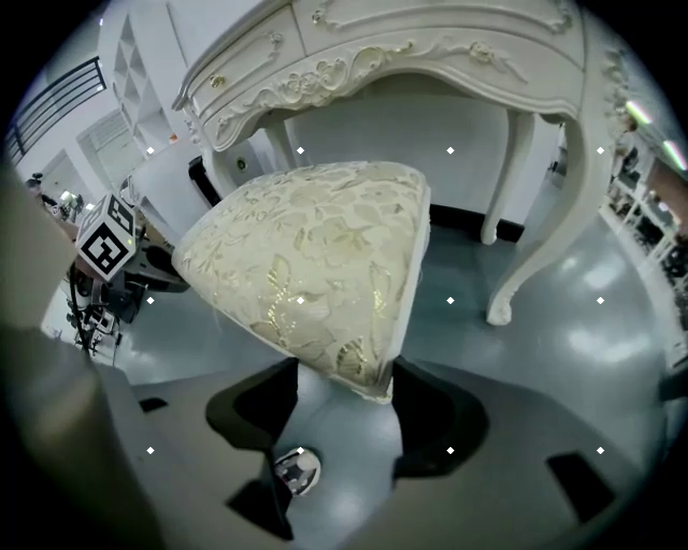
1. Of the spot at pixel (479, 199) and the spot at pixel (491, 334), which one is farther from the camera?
The spot at pixel (479, 199)
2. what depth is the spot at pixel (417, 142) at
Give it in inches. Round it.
About 19 in
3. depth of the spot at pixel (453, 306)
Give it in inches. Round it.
About 19 in
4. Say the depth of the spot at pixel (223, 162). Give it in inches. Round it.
About 16 in
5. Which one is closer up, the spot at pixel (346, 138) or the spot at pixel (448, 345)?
The spot at pixel (448, 345)
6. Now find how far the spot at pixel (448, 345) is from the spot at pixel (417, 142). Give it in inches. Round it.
About 28 in
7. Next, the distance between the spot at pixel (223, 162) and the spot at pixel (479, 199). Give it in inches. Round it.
About 38 in
